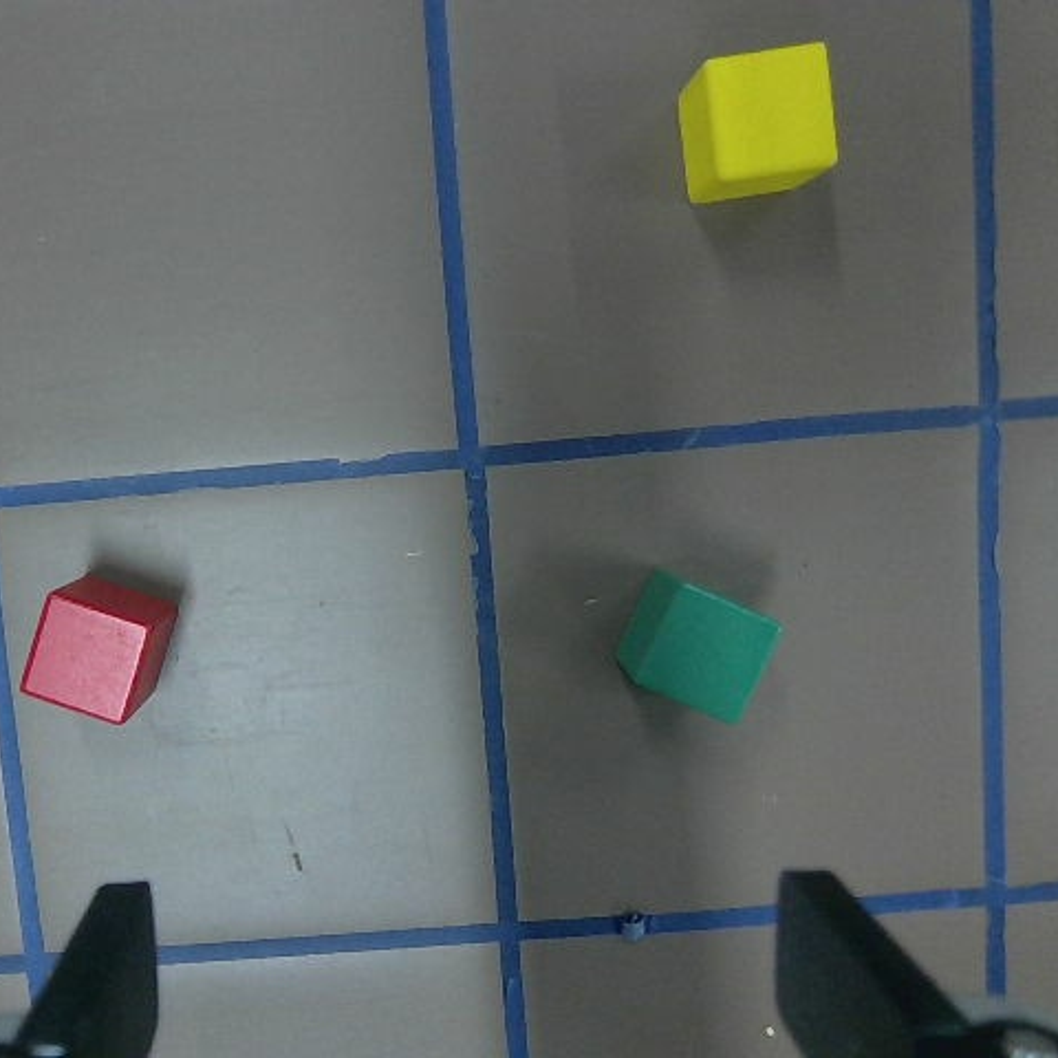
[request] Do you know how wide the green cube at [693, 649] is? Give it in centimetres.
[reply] 6.0 cm
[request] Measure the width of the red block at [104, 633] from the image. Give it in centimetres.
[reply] 5.7 cm
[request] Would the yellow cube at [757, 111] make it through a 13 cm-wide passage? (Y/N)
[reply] Y
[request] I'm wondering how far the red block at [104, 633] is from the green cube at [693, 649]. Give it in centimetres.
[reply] 25.5 cm
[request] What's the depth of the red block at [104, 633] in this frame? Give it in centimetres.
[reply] 45.0 cm
